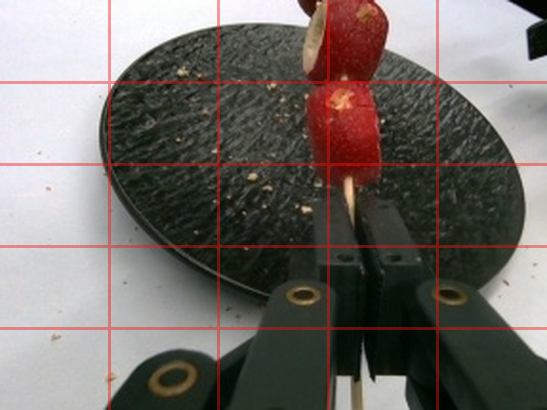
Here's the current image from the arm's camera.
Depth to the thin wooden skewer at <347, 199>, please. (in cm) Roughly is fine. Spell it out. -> Eleven centimetres
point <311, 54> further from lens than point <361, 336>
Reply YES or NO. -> YES
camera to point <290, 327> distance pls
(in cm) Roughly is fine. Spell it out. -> Six centimetres
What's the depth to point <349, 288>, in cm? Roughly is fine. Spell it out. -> Eight centimetres
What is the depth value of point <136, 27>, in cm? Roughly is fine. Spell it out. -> Twenty-eight centimetres
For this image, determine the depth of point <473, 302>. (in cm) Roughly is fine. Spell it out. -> Seven centimetres
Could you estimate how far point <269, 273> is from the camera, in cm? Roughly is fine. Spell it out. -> Fifteen centimetres
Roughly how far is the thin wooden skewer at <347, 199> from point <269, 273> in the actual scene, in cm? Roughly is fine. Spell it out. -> Five centimetres
